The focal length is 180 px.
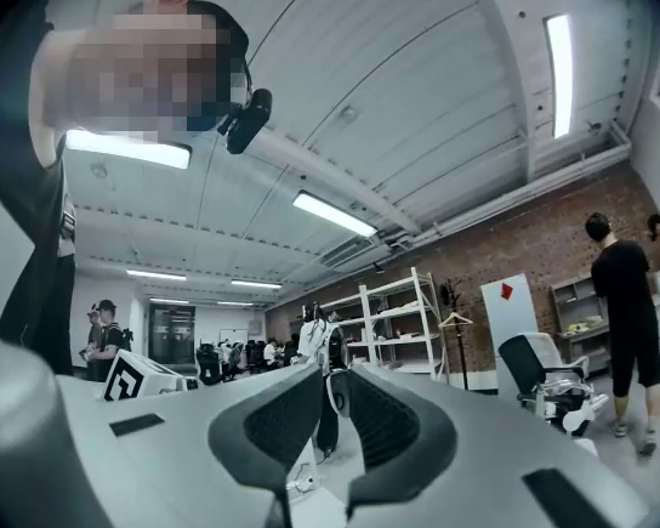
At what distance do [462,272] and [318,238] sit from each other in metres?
2.433

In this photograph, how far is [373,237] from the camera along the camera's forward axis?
2991mm

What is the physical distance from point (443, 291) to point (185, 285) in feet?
19.764

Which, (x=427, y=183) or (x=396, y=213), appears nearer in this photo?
(x=427, y=183)

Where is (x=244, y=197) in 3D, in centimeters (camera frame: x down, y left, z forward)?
(-82.0, 104.0, 208.5)

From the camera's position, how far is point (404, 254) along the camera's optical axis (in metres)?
3.230

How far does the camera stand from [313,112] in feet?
4.175

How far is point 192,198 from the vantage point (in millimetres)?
1904

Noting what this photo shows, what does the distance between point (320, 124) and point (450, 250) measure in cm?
253.0

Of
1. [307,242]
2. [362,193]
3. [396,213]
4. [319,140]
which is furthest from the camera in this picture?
[307,242]

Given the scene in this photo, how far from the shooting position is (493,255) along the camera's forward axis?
2.078 meters

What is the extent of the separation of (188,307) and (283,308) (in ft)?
10.255

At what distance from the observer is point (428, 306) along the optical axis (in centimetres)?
239.8

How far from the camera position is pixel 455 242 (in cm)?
254.8

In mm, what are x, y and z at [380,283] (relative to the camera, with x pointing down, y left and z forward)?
(380, -999, 3530)

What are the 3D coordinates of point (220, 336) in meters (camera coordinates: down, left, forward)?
(2.189, 3.411, 4.944)

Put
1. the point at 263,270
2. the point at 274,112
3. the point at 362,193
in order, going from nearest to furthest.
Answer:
1. the point at 274,112
2. the point at 362,193
3. the point at 263,270

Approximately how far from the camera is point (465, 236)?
8.002 ft

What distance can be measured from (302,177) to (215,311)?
5181mm

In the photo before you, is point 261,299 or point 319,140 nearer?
point 319,140

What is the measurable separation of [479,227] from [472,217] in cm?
32.9

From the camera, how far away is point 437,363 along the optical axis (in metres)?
2.136
